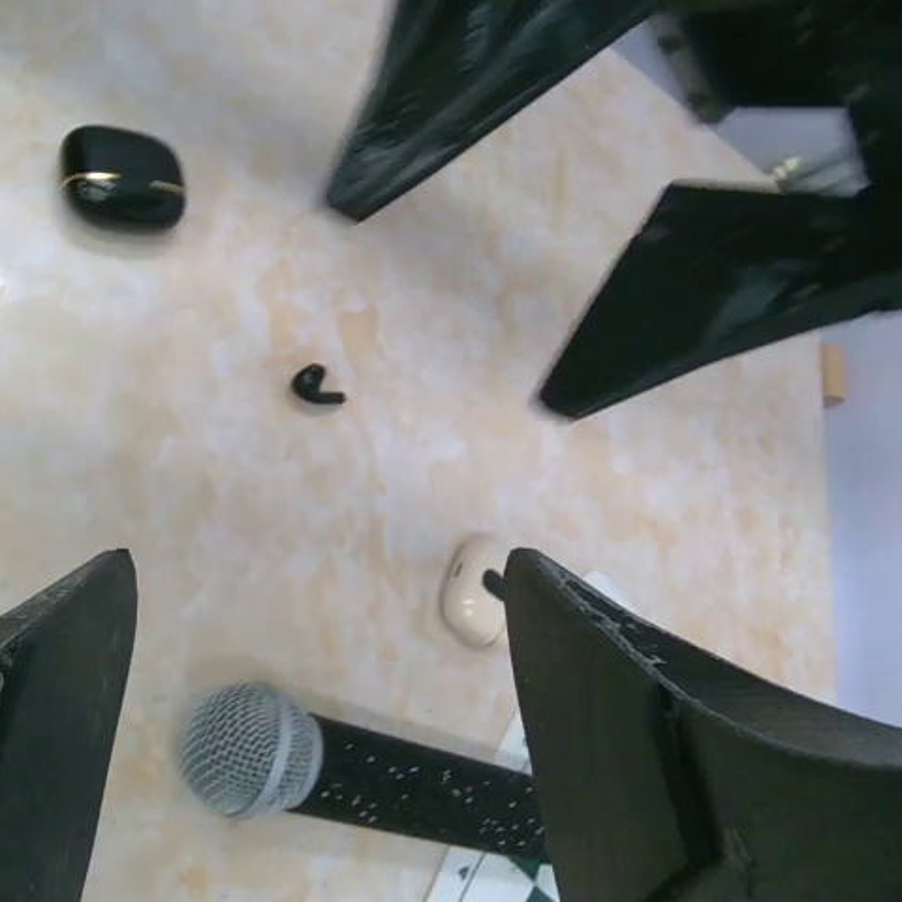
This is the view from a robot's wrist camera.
The black earbud at (305, 384) is positioned to the gripper's left.
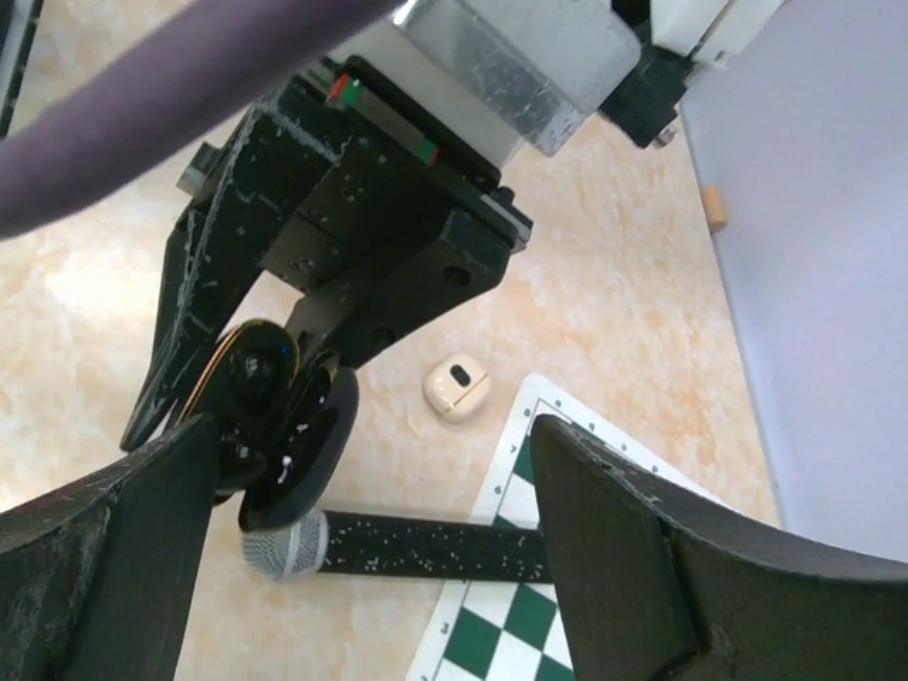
The microphone at (339, 542) is positioned to the gripper's left.
